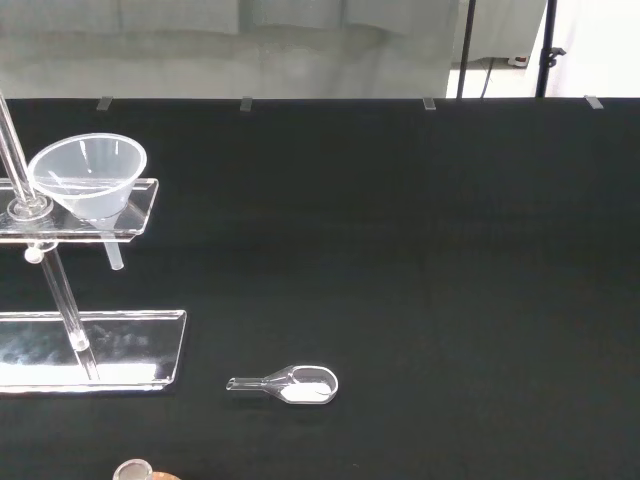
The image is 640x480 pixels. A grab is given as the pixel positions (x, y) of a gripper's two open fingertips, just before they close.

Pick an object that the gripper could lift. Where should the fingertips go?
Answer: [[304, 401], [307, 360]]

